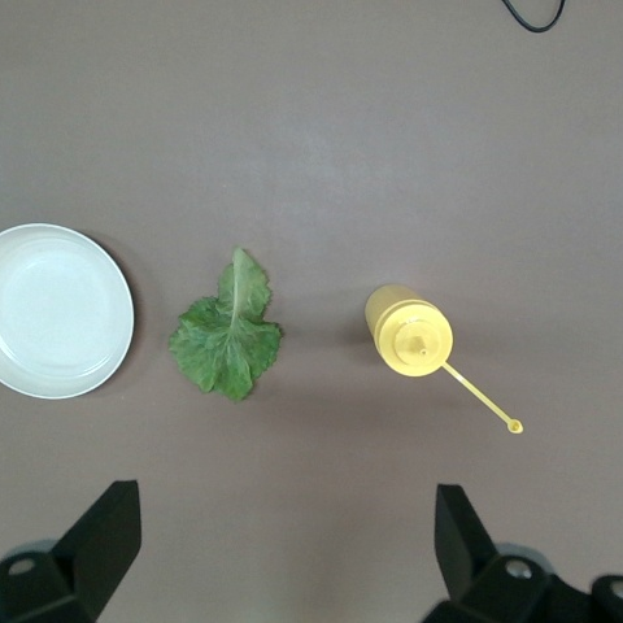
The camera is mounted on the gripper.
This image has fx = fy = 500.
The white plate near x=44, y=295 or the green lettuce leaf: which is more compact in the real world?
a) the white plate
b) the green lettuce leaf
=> b
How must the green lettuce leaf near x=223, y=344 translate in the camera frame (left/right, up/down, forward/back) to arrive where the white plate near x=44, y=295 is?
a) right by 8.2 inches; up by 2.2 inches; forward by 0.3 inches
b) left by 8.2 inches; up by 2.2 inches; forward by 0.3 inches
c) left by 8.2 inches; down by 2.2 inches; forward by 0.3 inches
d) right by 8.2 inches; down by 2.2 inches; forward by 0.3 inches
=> b
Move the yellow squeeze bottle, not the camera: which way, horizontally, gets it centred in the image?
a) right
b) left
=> b
